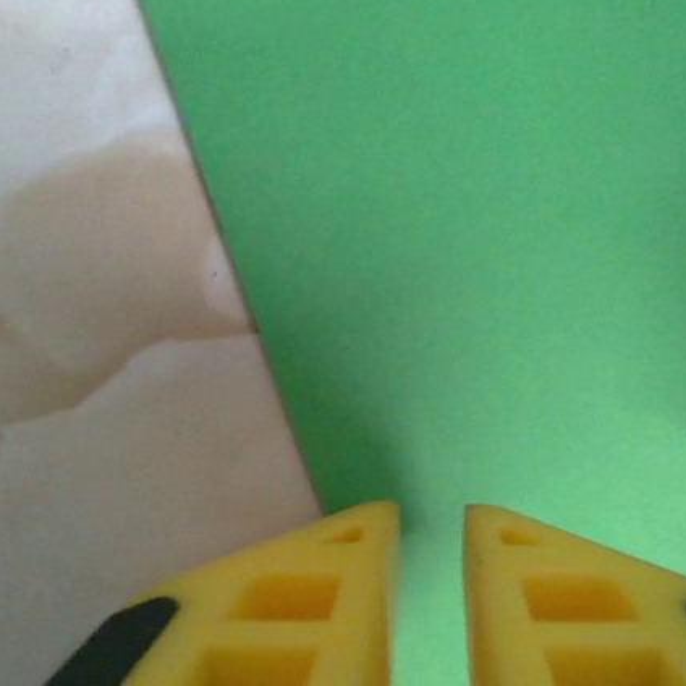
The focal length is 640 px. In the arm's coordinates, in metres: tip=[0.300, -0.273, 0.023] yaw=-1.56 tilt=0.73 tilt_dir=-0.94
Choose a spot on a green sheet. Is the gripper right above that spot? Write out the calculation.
Green sheet: at (471, 131)
Spot straight below the gripper: (401, 517)
Error right in the image ~ 0.012 m
Error up in the image ~ 0.061 m
Image right, in the arm's axes = (cos(yaw), sin(yaw)) = (cos(-1.56), sin(-1.56)) = (0.011, -1.000)
Image up, in the arm's axes = (-sin(yaw), cos(yaw)) = (1.000, 0.011)
Move = error right * image right + error up * image up = 0.012 * (0.011, -1.000) + 0.061 * (1.000, 0.011) = (0.061, -0.011) m
New position = tip + move = (0.300, -0.273) + (0.061, -0.011) = (0.361, -0.284) m
Length of the move = sqrt(0.061**2 + (-0.011)**2) = 0.062 m
Lined up (within 0.02 m)? 0.062 >= 0.02, so no
